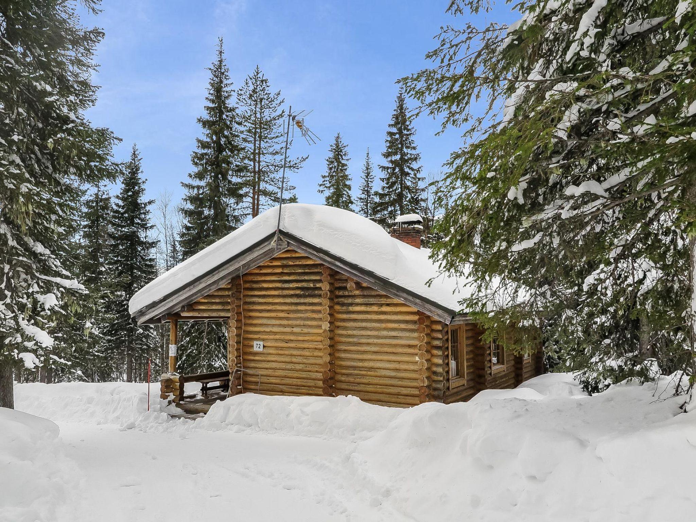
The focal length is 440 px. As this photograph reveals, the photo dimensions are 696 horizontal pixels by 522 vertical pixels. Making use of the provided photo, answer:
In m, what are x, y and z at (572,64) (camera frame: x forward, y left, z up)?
(4.63, -2.39, 2.09)

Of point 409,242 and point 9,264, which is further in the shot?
point 409,242

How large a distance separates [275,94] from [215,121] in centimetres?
565

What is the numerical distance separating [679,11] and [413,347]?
769 centimetres

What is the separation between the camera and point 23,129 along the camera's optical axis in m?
8.55

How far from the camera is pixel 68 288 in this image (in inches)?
354

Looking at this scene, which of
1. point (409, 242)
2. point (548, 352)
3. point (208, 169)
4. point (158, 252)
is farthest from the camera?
point (158, 252)

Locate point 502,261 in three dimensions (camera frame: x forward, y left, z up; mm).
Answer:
(5418, -1916, -6)

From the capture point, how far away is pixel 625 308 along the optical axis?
557 cm

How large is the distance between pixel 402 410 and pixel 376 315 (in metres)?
2.28

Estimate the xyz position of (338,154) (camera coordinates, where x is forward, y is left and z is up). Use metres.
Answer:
(34.12, 0.73, 8.32)

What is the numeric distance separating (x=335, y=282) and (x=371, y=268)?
144 centimetres

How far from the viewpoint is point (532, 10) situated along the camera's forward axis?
4.73 meters

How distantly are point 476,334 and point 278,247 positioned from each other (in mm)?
6302

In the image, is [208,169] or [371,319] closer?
[371,319]

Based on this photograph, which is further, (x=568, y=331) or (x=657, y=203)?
(x=568, y=331)

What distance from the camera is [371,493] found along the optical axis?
5641 millimetres

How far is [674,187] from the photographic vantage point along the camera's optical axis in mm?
3852

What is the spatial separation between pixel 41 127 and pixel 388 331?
336 inches

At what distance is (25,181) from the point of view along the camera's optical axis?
7727mm

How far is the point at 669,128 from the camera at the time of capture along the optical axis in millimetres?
3307

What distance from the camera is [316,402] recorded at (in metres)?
9.66

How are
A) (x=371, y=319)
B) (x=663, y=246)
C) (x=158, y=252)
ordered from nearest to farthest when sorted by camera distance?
(x=663, y=246) < (x=371, y=319) < (x=158, y=252)
